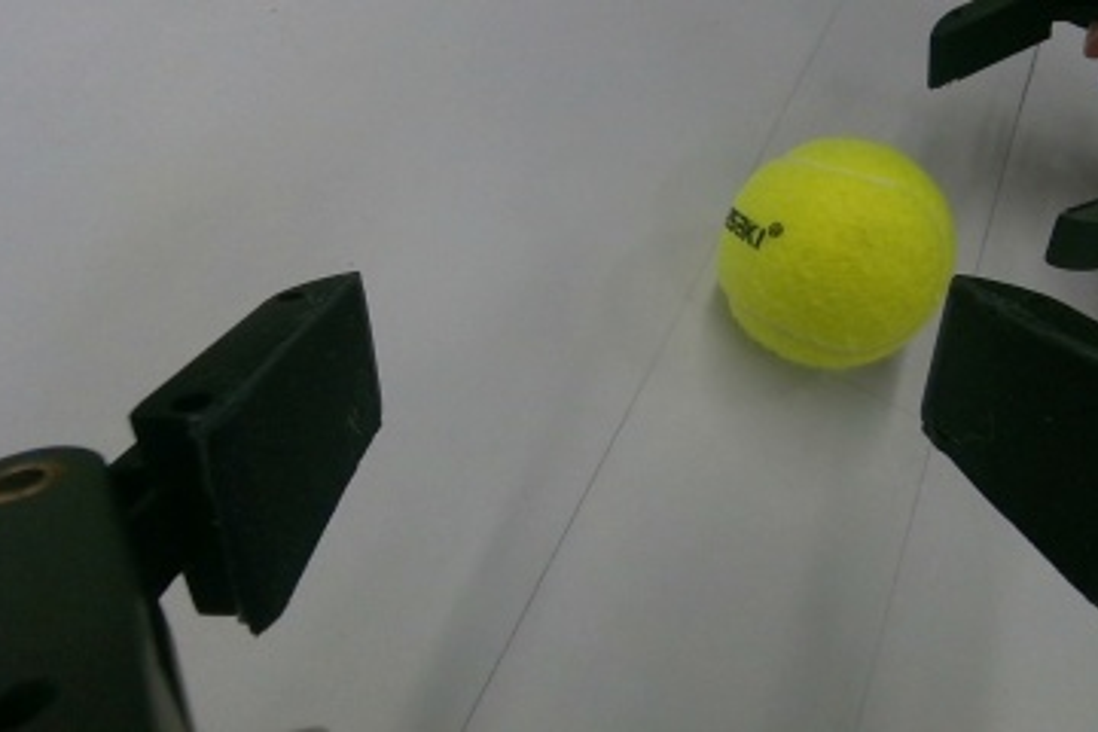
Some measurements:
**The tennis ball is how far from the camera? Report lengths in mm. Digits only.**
169

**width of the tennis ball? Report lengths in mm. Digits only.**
64

